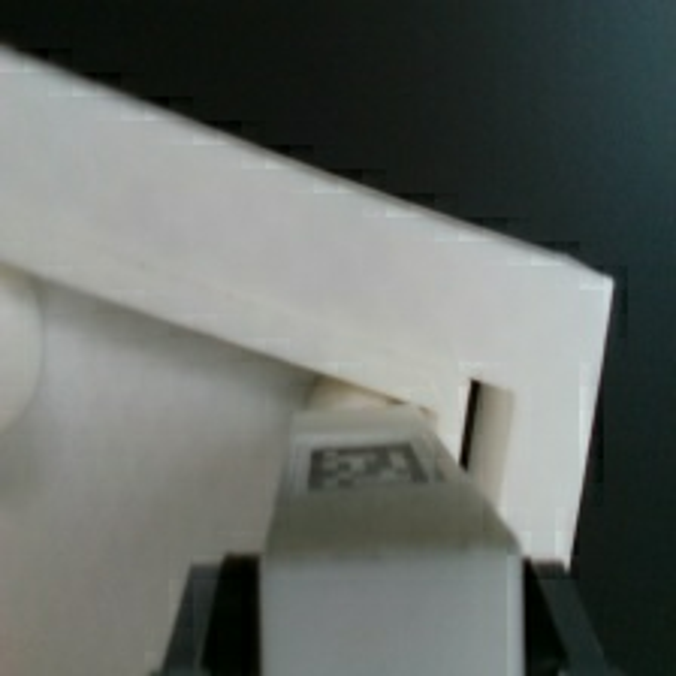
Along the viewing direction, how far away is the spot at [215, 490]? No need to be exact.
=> ~15 cm
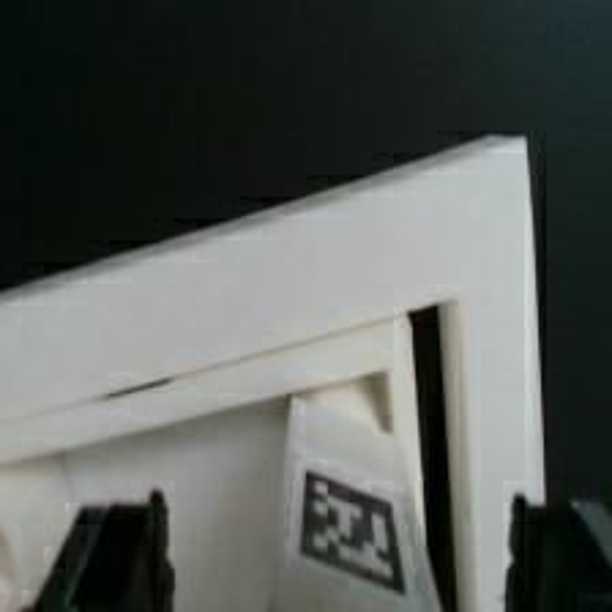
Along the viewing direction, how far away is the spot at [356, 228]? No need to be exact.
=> ~11 cm
